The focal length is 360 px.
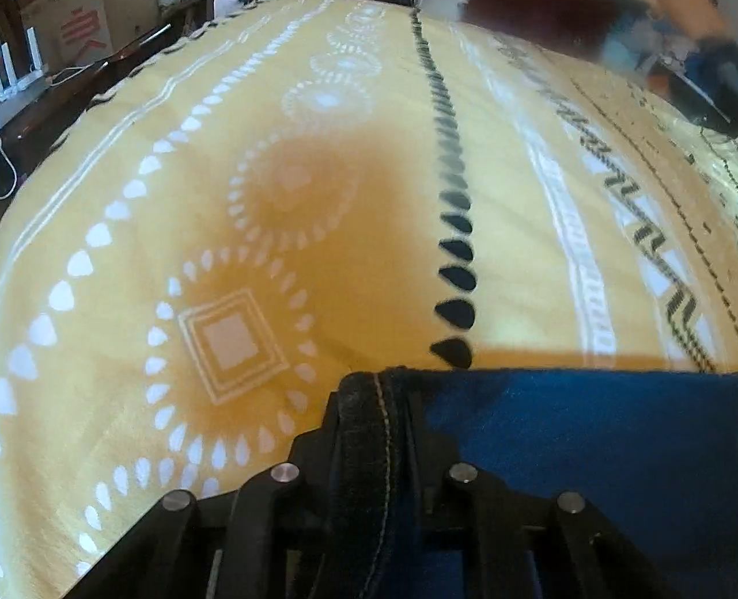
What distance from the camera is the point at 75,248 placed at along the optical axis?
6.27 inches

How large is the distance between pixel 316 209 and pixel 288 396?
0.112m

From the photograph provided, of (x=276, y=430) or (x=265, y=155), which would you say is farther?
(x=265, y=155)

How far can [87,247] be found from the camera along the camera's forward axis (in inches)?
6.37

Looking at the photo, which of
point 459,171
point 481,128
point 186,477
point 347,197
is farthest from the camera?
point 481,128

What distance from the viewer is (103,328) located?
139mm

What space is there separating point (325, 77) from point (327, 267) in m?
0.252

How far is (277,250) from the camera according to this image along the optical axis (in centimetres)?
18.1

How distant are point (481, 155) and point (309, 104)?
15.3 centimetres

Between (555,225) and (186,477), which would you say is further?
(555,225)

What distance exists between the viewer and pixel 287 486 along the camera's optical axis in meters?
0.067

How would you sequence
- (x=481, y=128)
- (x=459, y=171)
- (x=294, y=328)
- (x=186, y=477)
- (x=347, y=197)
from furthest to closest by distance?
(x=481, y=128)
(x=459, y=171)
(x=347, y=197)
(x=294, y=328)
(x=186, y=477)

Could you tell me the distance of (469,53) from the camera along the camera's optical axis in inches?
19.20

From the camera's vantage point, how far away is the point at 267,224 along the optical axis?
190 mm

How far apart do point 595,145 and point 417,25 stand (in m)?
0.453

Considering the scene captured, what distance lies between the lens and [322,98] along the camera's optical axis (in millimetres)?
283

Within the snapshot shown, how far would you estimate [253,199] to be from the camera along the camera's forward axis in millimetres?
199

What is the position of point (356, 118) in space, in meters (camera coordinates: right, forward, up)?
(-0.011, 0.270, 0.152)

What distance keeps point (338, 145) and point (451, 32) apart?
1.986ft

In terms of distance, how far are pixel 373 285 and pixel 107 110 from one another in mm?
334

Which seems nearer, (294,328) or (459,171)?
(294,328)

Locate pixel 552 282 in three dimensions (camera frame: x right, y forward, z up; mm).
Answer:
(117, 206, 12)

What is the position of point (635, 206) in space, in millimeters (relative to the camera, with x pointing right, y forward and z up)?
(298, 306, 111)
